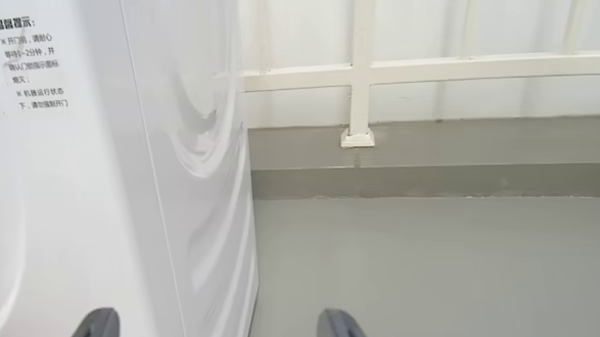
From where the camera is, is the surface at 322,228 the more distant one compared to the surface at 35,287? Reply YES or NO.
YES
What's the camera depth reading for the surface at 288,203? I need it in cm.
103.5
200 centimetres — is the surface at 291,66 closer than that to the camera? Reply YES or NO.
YES
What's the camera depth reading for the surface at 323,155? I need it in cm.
102.3
